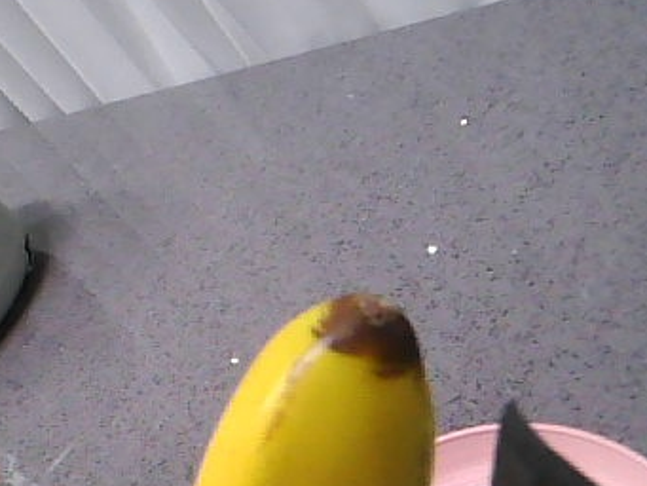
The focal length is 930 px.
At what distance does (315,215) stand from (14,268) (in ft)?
1.040

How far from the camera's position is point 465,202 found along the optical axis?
0.592 m

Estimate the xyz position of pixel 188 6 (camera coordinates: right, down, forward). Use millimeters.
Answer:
(-128, -225, 886)

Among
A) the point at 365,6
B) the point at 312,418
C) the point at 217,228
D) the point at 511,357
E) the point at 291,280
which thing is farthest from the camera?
the point at 365,6

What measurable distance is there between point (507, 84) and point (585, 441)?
12.76 inches

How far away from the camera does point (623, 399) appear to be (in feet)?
1.416

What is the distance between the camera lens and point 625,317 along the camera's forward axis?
0.464 metres

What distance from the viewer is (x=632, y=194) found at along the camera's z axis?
519 millimetres

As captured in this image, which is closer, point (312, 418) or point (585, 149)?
point (312, 418)

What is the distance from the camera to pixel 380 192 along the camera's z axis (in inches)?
25.52

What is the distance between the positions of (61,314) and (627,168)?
18.51 inches

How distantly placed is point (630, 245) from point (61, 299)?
0.492m

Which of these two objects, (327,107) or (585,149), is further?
(327,107)

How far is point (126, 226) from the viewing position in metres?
0.828

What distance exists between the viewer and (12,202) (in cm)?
103.2

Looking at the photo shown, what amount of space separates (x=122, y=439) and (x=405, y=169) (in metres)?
0.265

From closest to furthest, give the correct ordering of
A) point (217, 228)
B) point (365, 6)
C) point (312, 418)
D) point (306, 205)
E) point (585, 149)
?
point (312, 418) < point (585, 149) < point (306, 205) < point (217, 228) < point (365, 6)

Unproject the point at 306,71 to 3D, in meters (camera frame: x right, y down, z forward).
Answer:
(-0.016, -0.154, 0.842)

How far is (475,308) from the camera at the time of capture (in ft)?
1.710

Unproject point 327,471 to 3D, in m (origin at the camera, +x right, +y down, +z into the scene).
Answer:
(0.000, 0.030, 0.124)

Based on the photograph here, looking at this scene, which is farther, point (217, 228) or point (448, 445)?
point (217, 228)

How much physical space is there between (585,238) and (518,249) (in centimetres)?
3.7

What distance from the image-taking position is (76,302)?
778 mm
